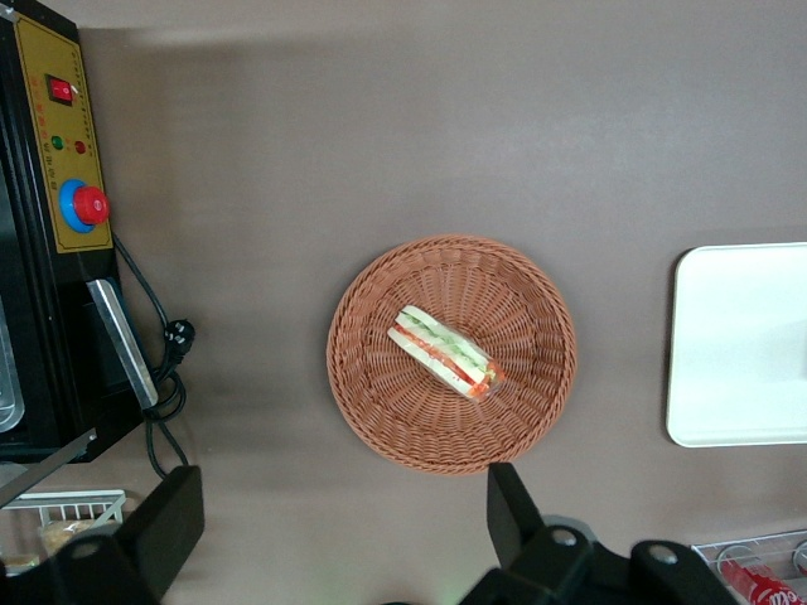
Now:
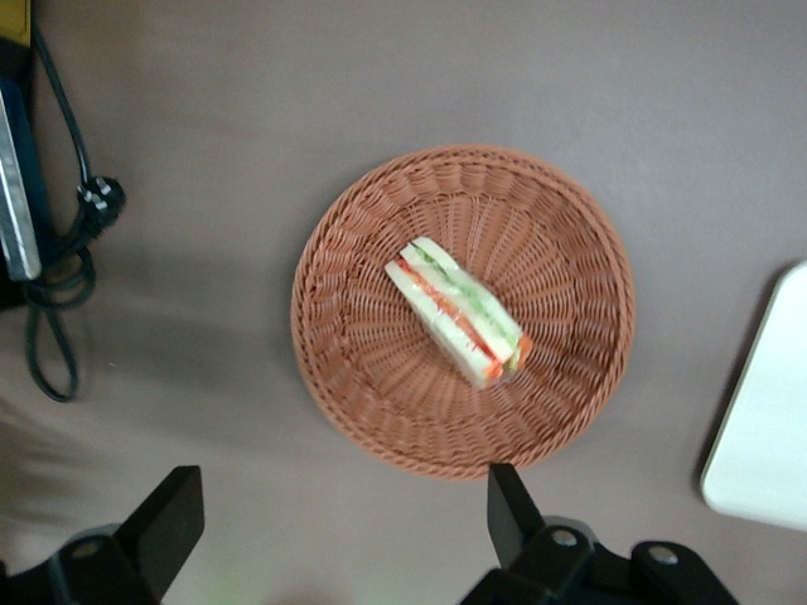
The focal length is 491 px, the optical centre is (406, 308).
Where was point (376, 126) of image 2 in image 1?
[356, 236]
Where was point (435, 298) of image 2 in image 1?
[426, 348]
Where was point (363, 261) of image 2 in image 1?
[371, 332]
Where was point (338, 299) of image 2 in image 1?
[360, 363]
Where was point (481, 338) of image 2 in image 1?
[462, 370]
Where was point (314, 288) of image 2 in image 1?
[342, 361]
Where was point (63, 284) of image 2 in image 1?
[166, 401]
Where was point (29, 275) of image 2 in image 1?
[153, 403]
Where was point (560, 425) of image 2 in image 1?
[542, 413]
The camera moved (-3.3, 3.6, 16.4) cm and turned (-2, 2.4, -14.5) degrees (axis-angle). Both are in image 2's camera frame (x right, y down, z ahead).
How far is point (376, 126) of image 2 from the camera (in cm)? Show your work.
Match in image 1: (356, 236)
Lens distortion: small
With the camera's turn undone = (356, 236) rotated by (2, -2.4, 14.5) degrees = (357, 205)
Parallax in y = 205 - 126 = 79 px
Pixels from centre = 205 - 308 = -103 px
Depth = (focal length * move down - pixels from centre * move ahead) / parallax = (491 * 3.6 - (-103) * 16.4) / 79 = (1767.6 - (-1689.2)) / 79 = 3456.8 / 79 = 43.8 cm
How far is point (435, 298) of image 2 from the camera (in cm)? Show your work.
Match in image 1: (426, 348)
Lens distortion: small
With the camera's turn undone = (426, 348) rotated by (2, -2.4, 14.5) degrees = (397, 332)
Parallax in x = 397 - 435 = -38 px
Pixels from centre = 397 - 406 = -9 px
Depth = (focal length * move right - pixels from centre * move ahead) / parallax = (491 * (-3.3) - (-9) * 16.4) / (-38) = (-1620.3 - (-147.6)) / (-38) = -1472.7 / (-38) = 38.8 cm
